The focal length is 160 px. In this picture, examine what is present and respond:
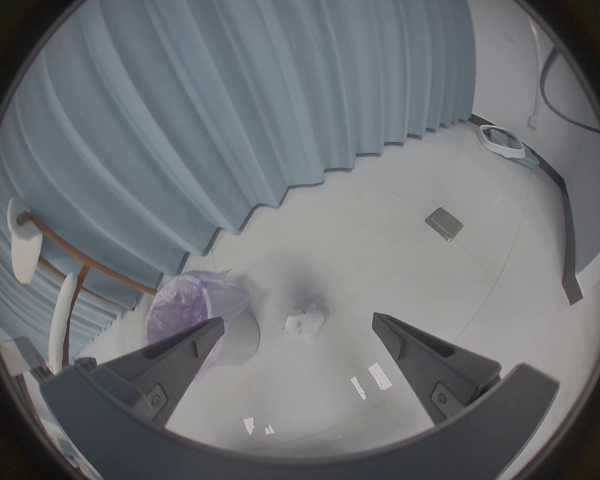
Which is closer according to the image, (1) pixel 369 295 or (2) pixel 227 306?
(2) pixel 227 306

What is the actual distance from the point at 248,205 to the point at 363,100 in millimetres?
696

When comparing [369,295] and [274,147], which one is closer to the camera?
[369,295]

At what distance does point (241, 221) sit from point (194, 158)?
315mm

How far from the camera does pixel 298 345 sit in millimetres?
389

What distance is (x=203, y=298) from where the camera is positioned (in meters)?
0.28

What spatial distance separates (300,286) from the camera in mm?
488

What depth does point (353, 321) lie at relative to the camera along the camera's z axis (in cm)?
38.8

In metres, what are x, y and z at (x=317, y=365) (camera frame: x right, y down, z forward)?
(0.050, 0.321, 0.347)

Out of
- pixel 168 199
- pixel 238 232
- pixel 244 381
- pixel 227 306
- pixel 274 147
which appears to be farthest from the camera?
pixel 238 232

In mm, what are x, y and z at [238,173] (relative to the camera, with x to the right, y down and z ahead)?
(-231, -260, 579)

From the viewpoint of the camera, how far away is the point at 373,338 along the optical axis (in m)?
0.35

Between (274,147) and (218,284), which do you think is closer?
(218,284)

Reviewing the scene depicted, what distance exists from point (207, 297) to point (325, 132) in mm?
686

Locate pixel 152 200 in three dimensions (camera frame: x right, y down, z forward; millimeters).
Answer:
(-482, -134, 413)

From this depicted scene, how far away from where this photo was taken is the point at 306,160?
2.010ft

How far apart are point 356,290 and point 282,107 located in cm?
62.2

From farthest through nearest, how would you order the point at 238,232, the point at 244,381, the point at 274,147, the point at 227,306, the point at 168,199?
1. the point at 238,232
2. the point at 274,147
3. the point at 168,199
4. the point at 244,381
5. the point at 227,306

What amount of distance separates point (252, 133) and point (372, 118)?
1.823 ft

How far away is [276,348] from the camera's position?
39.8cm

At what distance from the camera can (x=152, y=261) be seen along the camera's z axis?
522 millimetres

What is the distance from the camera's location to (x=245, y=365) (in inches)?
15.24

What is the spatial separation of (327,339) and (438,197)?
0.67 meters
